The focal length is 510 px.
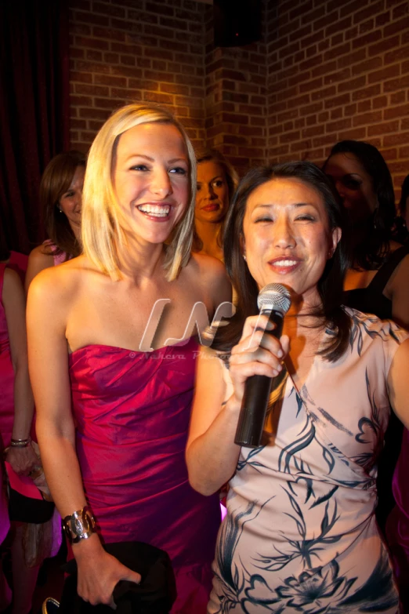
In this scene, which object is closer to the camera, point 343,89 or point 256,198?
point 256,198

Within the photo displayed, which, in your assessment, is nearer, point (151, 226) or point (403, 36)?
point (151, 226)

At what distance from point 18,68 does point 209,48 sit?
1.69 meters

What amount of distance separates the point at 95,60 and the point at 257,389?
4060 millimetres

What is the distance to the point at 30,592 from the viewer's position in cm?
217

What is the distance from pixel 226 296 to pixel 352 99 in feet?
8.91

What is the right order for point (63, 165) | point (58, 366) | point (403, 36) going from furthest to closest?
point (403, 36) > point (63, 165) > point (58, 366)

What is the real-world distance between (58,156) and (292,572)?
2.49m

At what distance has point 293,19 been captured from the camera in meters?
4.29

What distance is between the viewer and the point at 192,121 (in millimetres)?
4633

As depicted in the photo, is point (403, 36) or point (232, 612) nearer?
point (232, 612)

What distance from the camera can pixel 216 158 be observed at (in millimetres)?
3129

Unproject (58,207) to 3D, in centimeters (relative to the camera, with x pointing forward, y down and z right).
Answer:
(287, -56, -82)

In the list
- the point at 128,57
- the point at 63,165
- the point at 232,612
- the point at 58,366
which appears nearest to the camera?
the point at 232,612

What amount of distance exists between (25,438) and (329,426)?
58.6 inches

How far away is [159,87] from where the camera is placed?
4.45m

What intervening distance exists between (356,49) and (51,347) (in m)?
3.42

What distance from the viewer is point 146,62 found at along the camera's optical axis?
4.37m

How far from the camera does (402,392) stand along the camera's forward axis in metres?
1.07

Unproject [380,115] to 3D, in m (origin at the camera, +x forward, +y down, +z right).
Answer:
(3.60, -1.34, 1.23)

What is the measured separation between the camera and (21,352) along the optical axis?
221 cm

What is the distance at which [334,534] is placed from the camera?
104 cm

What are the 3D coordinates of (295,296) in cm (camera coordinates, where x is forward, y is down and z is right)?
(119, -3, 21)
